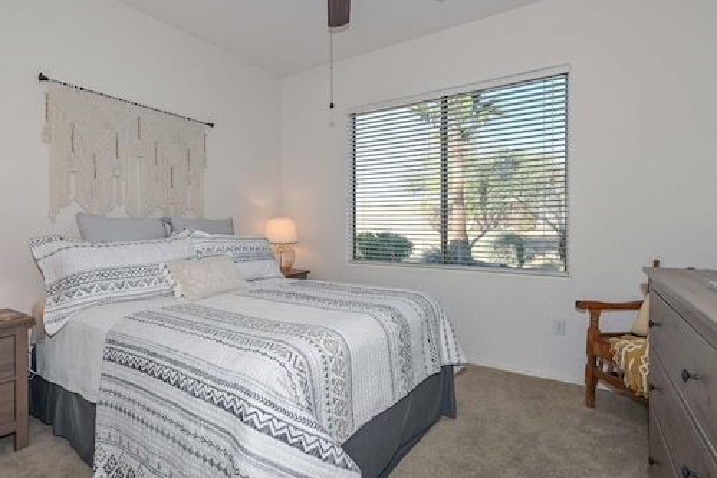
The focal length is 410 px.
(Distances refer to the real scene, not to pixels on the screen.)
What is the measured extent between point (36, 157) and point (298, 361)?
2.23 metres

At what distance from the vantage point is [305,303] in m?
2.16

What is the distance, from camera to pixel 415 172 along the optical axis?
3722mm

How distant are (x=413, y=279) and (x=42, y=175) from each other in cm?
290

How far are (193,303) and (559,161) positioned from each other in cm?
272

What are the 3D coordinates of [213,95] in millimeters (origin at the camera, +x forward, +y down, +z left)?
(3573, -1318, 1338)

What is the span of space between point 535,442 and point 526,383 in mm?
834

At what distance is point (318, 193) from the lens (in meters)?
4.18

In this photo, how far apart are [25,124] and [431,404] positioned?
2.94m

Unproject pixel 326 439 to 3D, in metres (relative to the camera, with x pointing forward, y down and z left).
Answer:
(1.33, 0.64, 0.11)

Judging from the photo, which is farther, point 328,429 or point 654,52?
point 654,52

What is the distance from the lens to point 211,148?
356 cm

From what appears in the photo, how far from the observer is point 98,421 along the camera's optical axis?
166cm

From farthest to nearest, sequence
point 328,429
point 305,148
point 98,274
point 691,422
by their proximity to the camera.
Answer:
point 305,148, point 98,274, point 328,429, point 691,422

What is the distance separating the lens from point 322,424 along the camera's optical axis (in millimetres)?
1494

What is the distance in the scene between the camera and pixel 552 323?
3.15 m

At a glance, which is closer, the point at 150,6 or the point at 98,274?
the point at 98,274

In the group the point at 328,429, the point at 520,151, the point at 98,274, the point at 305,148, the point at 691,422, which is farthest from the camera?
the point at 305,148

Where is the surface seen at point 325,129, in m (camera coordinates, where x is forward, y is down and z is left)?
(4.10, -1.12, 0.35)

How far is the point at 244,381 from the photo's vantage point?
131 centimetres

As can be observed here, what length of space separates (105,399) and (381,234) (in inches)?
107

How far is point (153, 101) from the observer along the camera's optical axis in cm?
305

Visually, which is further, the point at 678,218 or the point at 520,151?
the point at 520,151
